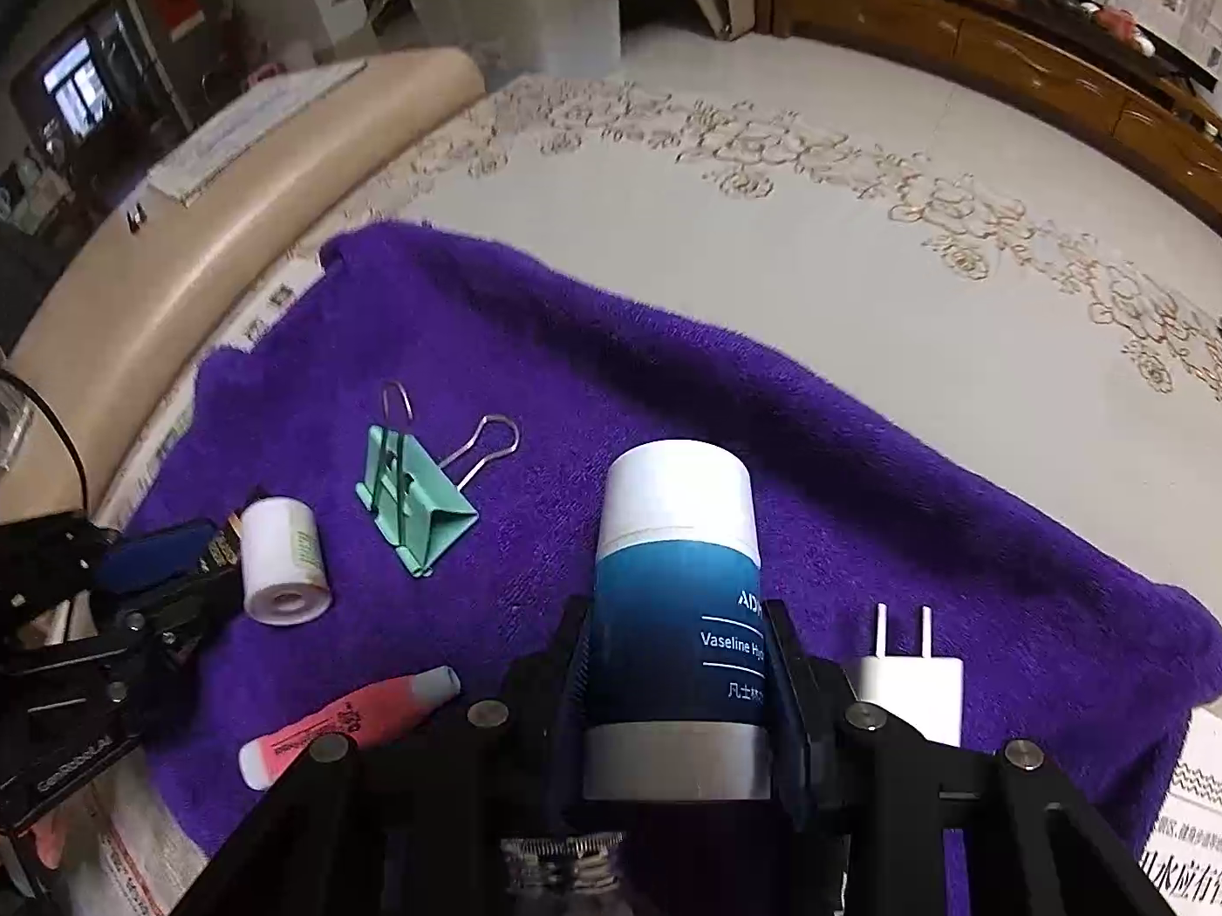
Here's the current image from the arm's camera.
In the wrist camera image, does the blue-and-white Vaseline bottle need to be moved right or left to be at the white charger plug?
Right
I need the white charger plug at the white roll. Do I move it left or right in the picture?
Left
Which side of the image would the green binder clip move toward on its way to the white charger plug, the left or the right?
Right
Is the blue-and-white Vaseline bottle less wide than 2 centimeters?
No
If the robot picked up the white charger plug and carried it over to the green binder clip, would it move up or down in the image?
Up
